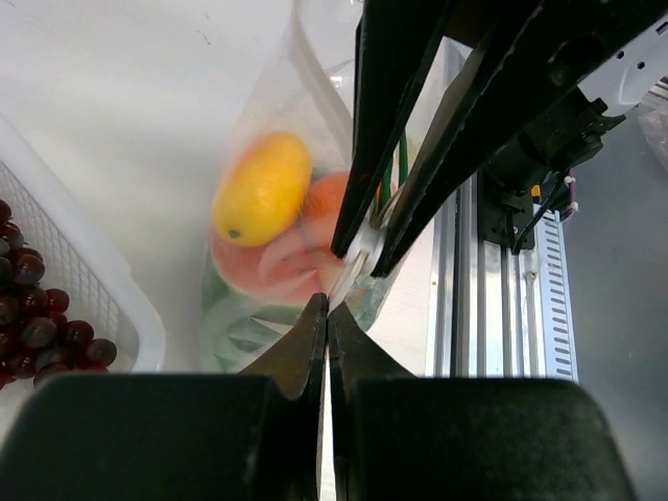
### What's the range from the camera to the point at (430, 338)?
roughly 15.5 inches

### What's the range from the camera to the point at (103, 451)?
roughly 1.2 inches

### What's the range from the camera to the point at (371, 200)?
roughly 4.6 inches

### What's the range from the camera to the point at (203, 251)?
roughly 14.3 inches

